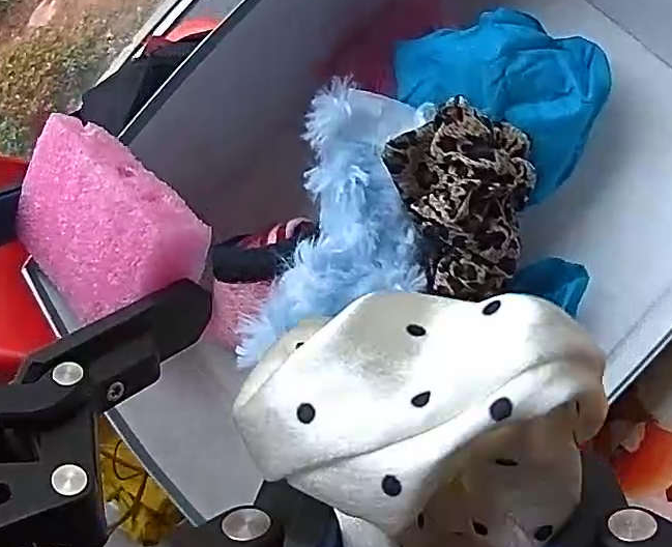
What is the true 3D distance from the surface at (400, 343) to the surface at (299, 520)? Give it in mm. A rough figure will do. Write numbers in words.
thirty millimetres
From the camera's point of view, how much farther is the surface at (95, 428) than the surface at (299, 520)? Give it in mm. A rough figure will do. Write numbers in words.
thirty-eight millimetres
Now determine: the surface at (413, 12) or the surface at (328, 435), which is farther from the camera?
the surface at (413, 12)
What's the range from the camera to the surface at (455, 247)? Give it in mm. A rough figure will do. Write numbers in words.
two hundred twenty-seven millimetres
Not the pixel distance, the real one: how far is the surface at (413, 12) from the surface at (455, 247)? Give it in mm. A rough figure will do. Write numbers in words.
one hundred thirty-seven millimetres
